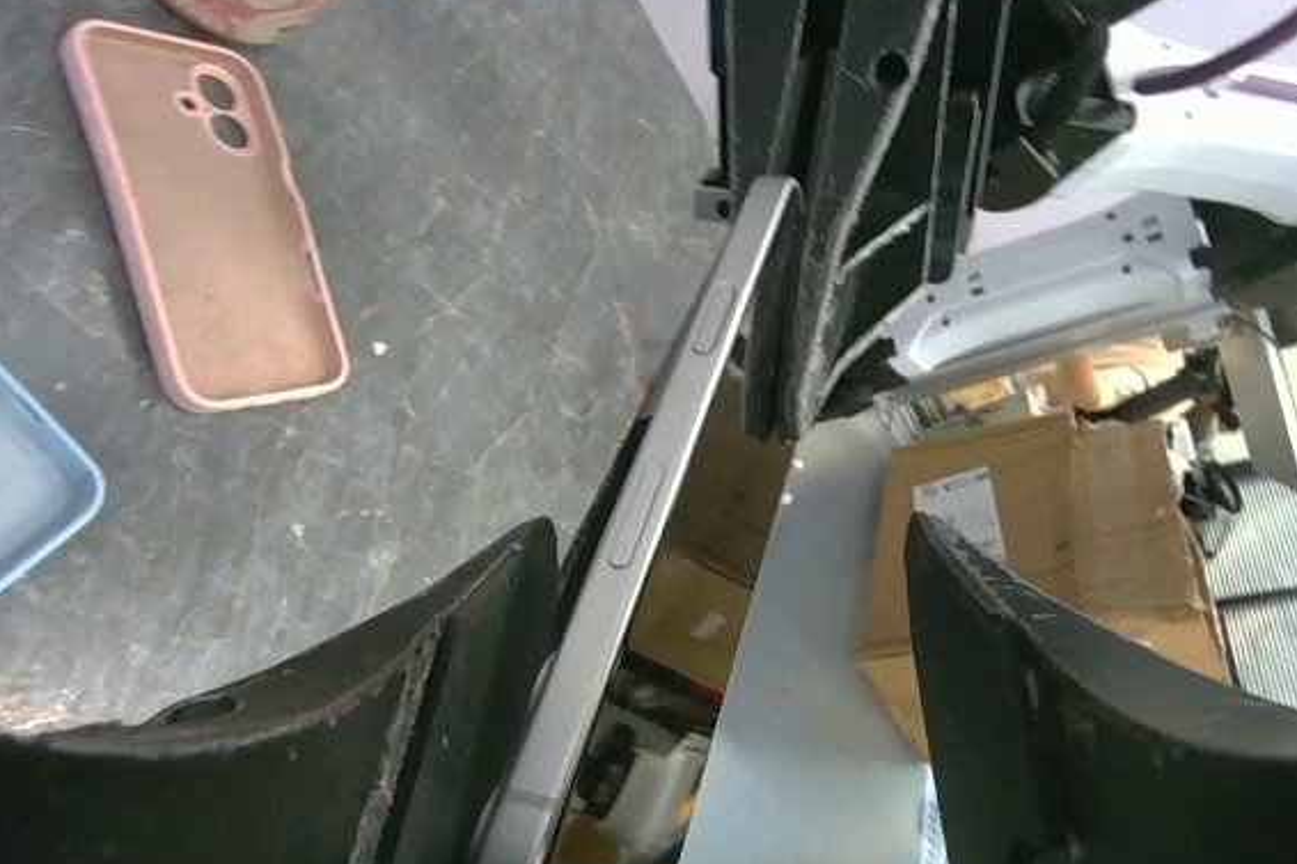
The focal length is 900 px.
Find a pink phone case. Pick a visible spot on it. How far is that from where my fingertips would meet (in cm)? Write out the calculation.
Where the fingertips would meet: pixel (729, 529), depth: about 14.9 cm
Pink phone case: pixel (214, 230), depth: about 35.8 cm
Ahead = object depth - fingertip depth = 35.8 - 14.9 = 20.9 cm
Right of the fingertips: about -21.0 cm
Down from the fingertips: about -9.3 cm
Straight-line distance = sqrt(ahead^2 + right^2 + down^2) = sqrt(20.9^2 + (-21.0)^2 + (-9.3)^2) = 31.1 cm
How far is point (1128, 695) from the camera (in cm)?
7.4
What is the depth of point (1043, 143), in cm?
32.4
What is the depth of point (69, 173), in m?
0.32
